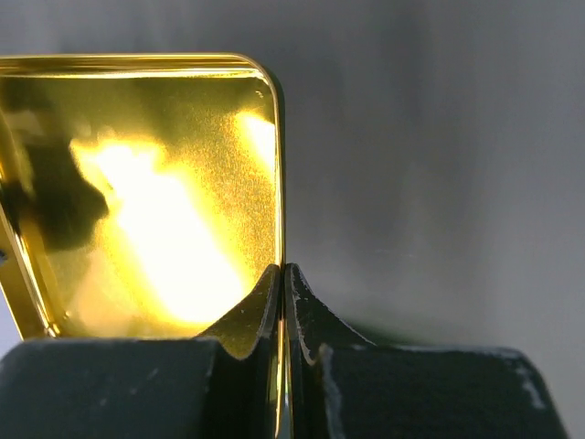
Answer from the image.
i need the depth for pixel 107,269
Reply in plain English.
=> The camera is separated from pixel 107,269 by 201 mm.
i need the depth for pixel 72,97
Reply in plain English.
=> The camera is separated from pixel 72,97 by 172 mm.
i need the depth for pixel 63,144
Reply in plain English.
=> The camera is separated from pixel 63,144 by 182 mm.
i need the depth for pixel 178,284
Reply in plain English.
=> The camera is separated from pixel 178,284 by 190 mm.
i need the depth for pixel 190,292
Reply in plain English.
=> The camera is separated from pixel 190,292 by 189 mm.
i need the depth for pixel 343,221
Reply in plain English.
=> The camera is separated from pixel 343,221 by 242 mm.
